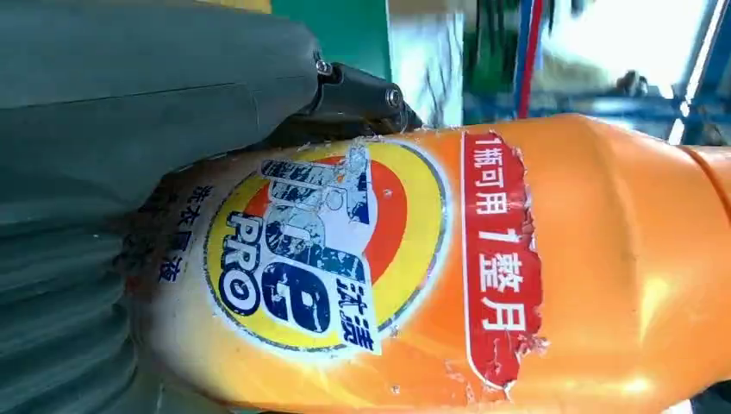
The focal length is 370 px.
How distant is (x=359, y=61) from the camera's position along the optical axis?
61.7 centimetres

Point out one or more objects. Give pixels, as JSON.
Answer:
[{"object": "torn red strip", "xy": [504, 260]}, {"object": "scuffed round blue-and-yellow logo", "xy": [323, 250]}]

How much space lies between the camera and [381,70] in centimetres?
67.7

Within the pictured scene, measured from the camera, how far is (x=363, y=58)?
0.623 meters
